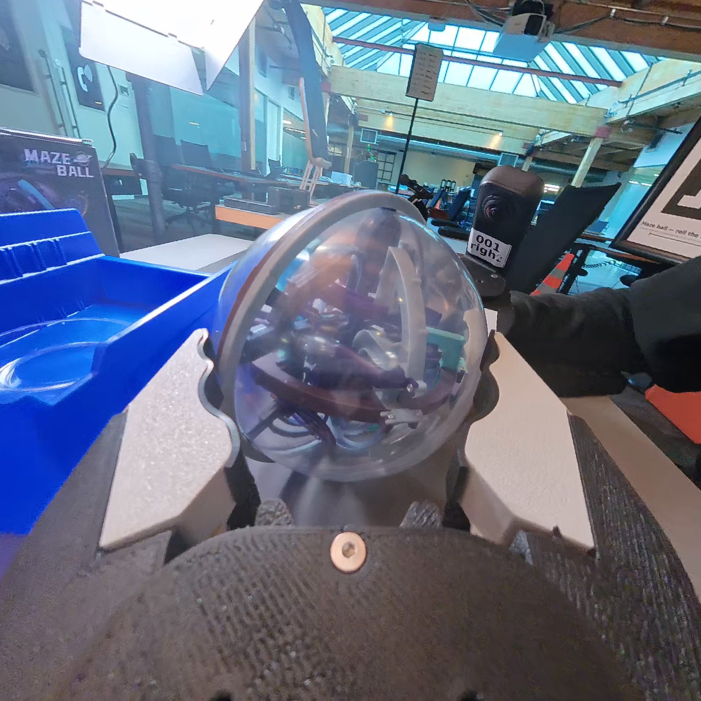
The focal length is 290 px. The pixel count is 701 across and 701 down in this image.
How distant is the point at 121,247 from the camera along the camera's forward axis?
81.52 inches

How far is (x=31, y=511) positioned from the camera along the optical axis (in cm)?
12.9

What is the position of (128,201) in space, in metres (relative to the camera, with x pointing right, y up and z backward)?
(-3.214, 2.161, -4.261)

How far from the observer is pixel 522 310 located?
33.8cm

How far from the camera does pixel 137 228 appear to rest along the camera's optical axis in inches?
128.80

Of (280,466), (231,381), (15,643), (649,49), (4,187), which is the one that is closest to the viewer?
(15,643)

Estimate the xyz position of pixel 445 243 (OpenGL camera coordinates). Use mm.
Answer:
(44, 50, -137)

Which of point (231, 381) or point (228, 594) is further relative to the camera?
point (231, 381)

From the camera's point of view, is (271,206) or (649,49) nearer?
(271,206)

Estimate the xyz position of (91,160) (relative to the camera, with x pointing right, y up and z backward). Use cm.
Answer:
(-28.7, 21.0, -32.6)

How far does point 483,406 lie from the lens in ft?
0.323

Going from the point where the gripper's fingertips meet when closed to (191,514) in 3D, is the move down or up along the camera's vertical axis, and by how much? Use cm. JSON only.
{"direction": "down", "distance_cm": 4.8}

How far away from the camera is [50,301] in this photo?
0.294 metres

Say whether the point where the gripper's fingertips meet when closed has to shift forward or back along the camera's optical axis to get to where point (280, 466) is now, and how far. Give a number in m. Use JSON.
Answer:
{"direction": "forward", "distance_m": 0.048}

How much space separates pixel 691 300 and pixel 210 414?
452mm

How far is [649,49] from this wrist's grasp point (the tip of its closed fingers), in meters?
6.314

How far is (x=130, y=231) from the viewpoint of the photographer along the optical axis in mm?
3109

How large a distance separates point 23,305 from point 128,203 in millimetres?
5200

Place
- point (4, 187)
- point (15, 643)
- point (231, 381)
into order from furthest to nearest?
point (4, 187) > point (231, 381) > point (15, 643)

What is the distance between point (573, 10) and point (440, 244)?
19.587 ft

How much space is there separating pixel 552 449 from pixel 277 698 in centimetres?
7.2

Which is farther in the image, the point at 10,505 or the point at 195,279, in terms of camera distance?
the point at 195,279

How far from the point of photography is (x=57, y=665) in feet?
0.136

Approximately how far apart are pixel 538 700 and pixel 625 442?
1.139ft

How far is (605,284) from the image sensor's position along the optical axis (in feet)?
13.642

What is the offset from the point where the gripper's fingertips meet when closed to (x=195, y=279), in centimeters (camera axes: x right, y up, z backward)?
(-18.3, 7.0, -19.5)

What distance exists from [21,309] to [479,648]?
1.312 ft
